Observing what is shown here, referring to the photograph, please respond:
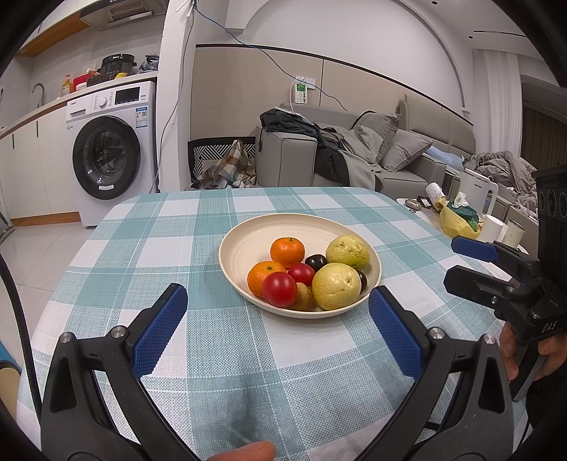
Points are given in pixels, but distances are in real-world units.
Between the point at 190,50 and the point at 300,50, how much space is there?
1023mm

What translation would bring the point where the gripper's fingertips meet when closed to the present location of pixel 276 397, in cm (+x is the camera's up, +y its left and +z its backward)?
(-11.0, 0.1, -0.6)

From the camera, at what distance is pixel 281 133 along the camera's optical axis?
120.1 cm

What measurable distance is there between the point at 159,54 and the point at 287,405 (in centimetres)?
198.2

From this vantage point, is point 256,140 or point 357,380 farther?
point 256,140

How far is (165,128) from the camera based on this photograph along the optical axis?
125.9 centimetres

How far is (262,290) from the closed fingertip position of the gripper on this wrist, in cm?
8.0

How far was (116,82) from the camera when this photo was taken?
0.988 meters

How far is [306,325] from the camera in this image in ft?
0.689

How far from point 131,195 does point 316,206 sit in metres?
1.425

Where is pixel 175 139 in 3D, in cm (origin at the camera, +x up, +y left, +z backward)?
(57.6, 70.9, -131.3)

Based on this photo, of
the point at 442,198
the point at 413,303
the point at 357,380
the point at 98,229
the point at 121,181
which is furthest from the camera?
the point at 121,181

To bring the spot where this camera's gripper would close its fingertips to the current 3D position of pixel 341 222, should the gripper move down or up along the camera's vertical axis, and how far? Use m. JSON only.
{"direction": "up", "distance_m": 0.035}

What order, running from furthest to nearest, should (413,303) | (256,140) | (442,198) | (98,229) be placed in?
(256,140), (442,198), (98,229), (413,303)

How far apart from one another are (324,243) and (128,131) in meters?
1.452

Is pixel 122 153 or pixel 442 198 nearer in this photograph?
pixel 442 198

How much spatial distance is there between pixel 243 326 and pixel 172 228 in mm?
243

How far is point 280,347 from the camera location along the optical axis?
185 millimetres

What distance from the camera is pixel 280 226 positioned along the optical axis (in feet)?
1.178

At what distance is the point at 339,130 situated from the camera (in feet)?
4.890

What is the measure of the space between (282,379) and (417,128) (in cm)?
261.4

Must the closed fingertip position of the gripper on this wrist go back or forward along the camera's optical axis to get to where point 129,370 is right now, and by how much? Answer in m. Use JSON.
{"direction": "back", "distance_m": 0.087}

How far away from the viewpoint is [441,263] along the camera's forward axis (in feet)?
0.976

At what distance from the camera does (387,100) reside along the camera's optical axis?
189.7cm

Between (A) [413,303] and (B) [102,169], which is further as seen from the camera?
(B) [102,169]

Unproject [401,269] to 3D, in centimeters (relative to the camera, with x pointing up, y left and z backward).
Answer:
(-6.9, -18.1, -27.7)

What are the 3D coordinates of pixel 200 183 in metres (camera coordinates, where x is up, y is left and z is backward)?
(0.386, 0.763, -2.029)
